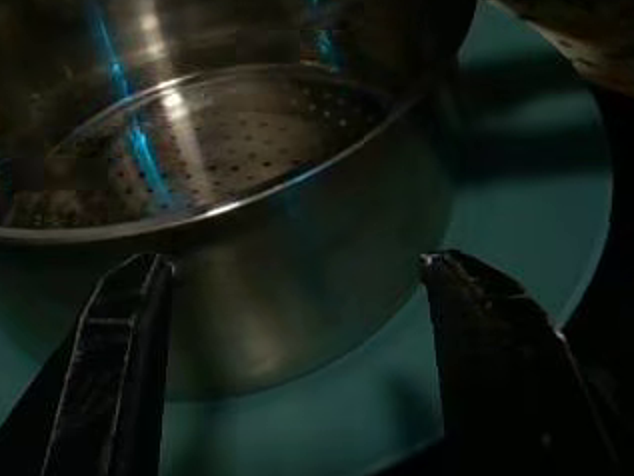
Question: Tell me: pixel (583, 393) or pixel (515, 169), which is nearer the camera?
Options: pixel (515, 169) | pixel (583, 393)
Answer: pixel (583, 393)

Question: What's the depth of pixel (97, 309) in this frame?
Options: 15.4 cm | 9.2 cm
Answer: 9.2 cm

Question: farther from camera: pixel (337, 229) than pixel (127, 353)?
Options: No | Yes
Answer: Yes

